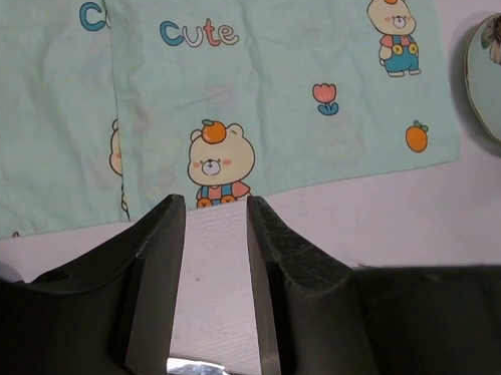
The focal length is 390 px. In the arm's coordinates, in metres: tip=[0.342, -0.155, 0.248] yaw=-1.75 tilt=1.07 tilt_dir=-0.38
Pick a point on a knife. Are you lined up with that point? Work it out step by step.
Knife: pixel (189, 369)
Spot straight below the gripper: (138, 211)
Gap right in the image: about 0.051 m
Gap up in the image: about -0.149 m
Image right, in the arm's axes = (cos(yaw), sin(yaw)) = (cos(-1.75), sin(-1.75)) = (-0.178, -0.984)
Image up, in the arm's axes = (-sin(yaw), cos(yaw)) = (0.984, -0.178)
Move = gap right * image right + gap up * image up = 0.051 * (-0.178, -0.984) + (-0.149) * (0.984, -0.178) = (-0.156, -0.024) m
New position = tip + move = (0.342, -0.155) + (-0.156, -0.024) = (0.186, -0.179) m
Length of the move = sqrt((-0.156)^2 + (-0.024)^2) = 0.158 m
Lined up (within 0.02 m)? 0.158 >= 0.02, so no
